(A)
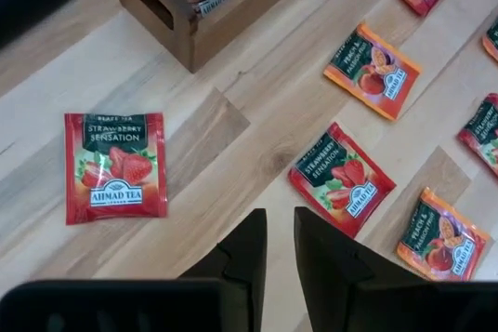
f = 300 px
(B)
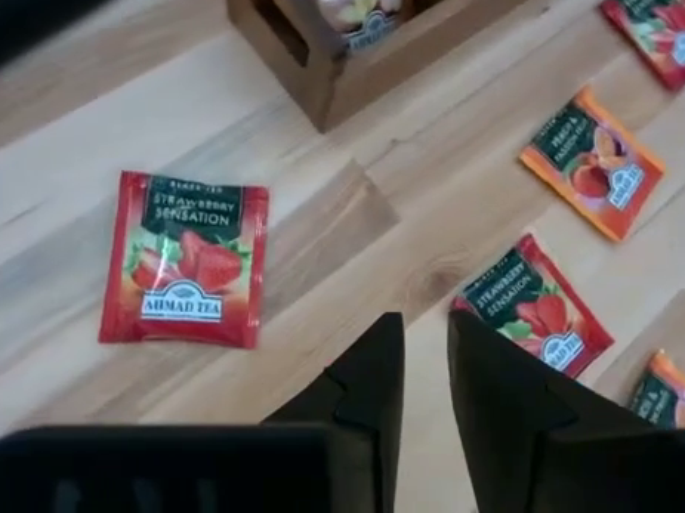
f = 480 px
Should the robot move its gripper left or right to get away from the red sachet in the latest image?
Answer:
right
